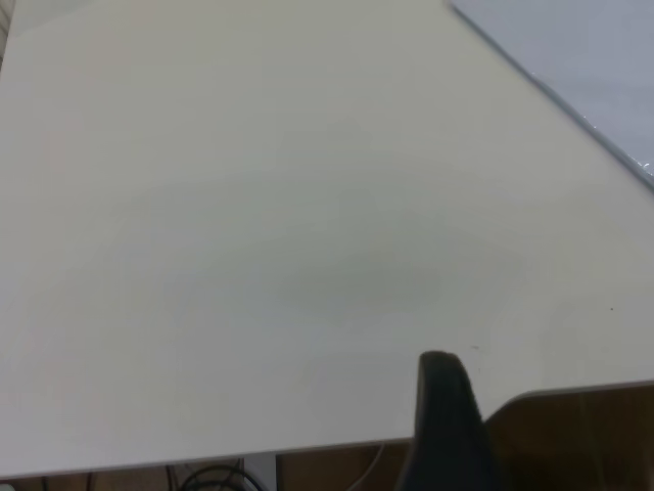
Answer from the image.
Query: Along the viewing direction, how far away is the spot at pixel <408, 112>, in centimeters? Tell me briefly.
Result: 52.3cm or so.
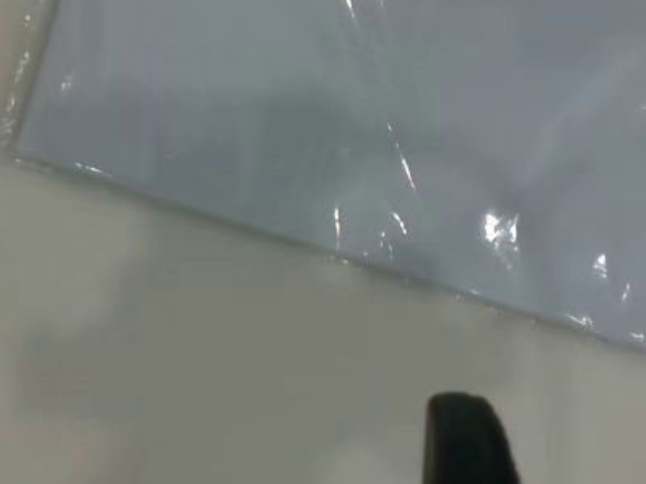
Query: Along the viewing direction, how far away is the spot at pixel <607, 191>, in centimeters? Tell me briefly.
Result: 31.2cm or so.
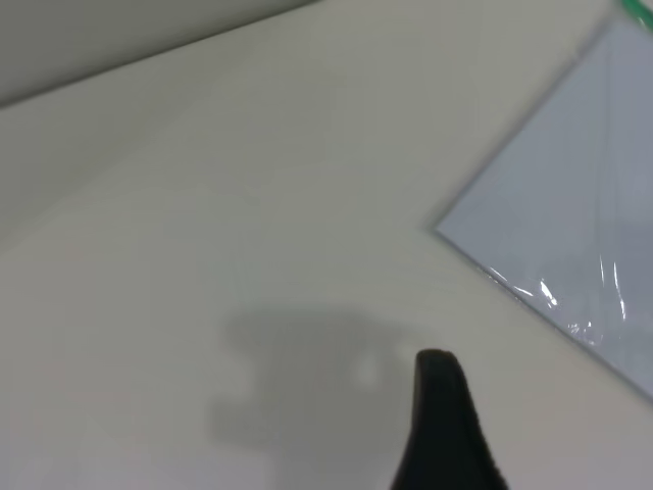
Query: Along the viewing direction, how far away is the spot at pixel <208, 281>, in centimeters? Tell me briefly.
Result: 41.7cm or so.
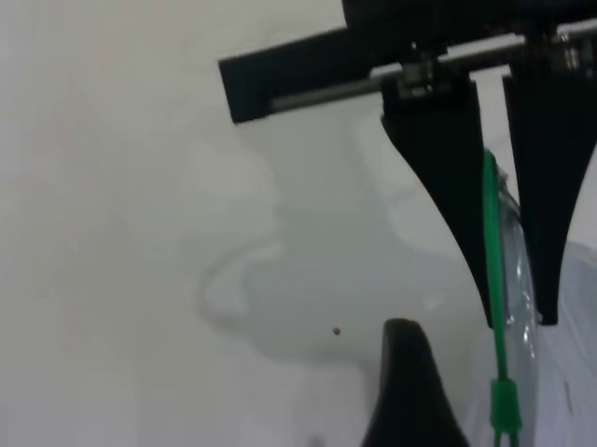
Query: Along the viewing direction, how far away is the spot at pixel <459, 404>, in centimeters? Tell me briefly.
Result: 30.2cm or so.
